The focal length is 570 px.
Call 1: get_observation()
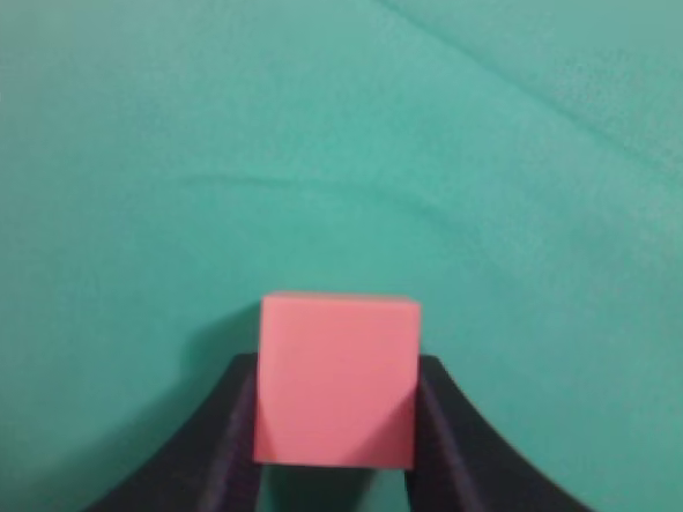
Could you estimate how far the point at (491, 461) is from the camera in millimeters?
Estimated at 79 millimeters.
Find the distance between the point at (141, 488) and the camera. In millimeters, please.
Roughly 72 millimeters.
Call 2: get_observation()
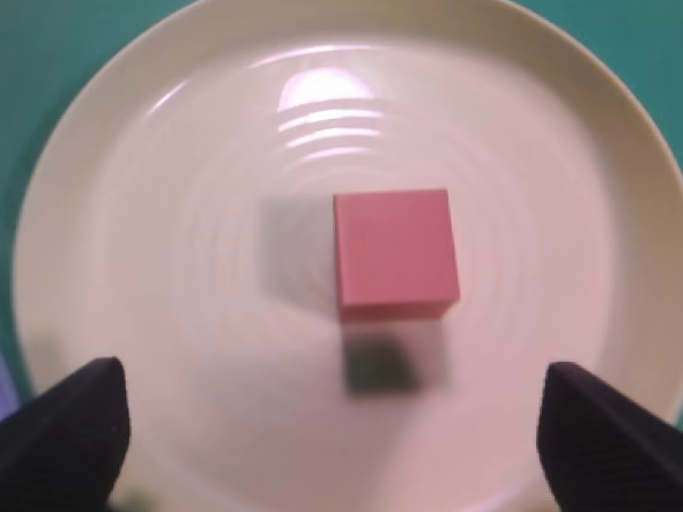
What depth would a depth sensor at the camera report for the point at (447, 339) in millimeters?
Its depth is about 212 millimeters.
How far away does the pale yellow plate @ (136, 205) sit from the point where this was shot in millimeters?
The pale yellow plate @ (136, 205) sits about 225 millimeters away.
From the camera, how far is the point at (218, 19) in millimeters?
Roughly 231 millimeters.
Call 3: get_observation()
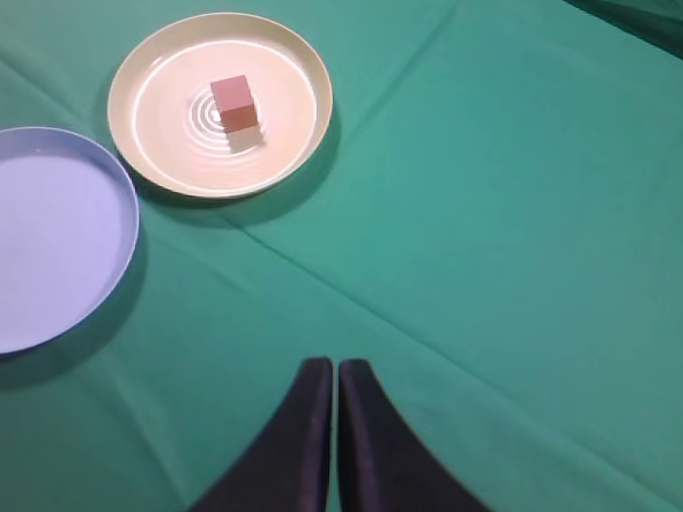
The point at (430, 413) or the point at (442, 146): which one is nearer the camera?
The point at (430, 413).
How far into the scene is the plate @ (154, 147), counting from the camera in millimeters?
Somewhere near 488 millimeters.
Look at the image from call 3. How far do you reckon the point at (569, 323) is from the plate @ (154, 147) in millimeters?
Somewhere around 368 millimeters.
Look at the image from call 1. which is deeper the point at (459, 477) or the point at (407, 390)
The point at (407, 390), it's more distant.
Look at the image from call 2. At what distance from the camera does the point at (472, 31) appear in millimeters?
I'd estimate 239 millimeters.
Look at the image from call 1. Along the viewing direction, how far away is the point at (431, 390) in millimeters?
The camera is 100 millimeters from the point at (431, 390).
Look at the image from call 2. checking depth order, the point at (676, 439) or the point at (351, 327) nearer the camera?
The point at (676, 439) is in front.
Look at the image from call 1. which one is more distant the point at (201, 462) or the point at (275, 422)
My answer is the point at (275, 422).
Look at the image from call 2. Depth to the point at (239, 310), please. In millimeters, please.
Somewhere near 215 millimeters.
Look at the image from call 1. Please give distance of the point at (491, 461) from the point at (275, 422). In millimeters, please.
approx 39 millimeters
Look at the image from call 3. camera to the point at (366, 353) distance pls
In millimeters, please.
I'd say 428 millimeters.
